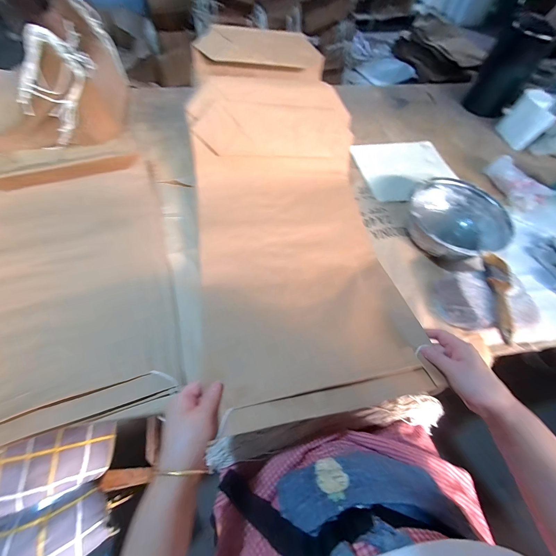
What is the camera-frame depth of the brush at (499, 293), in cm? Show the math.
Edge pixels: (490, 252), (511, 345)
Real span parallel to the image plane ≈ 17.0 cm
Span in pixels = √((511 − 490)² + (345 − 252)²) = 95 px
Focal length ≈ 240 px
Depth = focal length × real span / span in pixels = 240 × 17.0 / 95 = 42.9 cm
